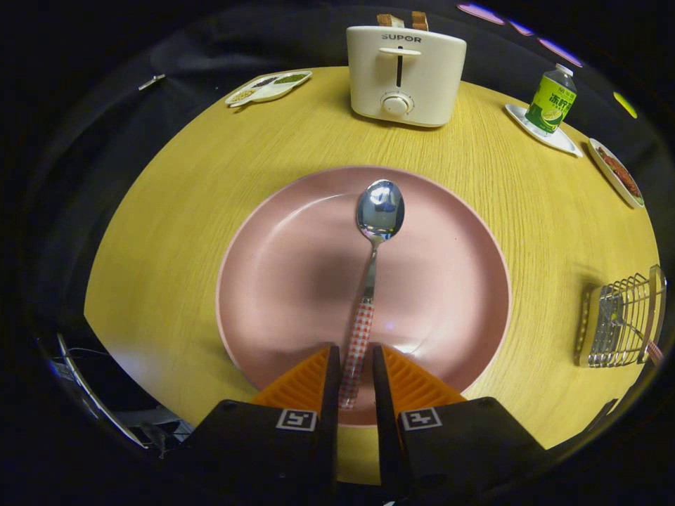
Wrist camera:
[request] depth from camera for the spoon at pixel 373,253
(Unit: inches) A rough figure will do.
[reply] 6 inches
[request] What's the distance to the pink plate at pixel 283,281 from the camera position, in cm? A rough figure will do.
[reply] 16 centimeters
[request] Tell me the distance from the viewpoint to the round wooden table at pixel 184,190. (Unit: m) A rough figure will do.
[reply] 0.24 meters
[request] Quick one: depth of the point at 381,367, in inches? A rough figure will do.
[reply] 4 inches
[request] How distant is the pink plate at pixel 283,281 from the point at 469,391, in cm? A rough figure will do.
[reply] 17 centimeters
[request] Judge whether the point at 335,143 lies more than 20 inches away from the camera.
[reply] nope
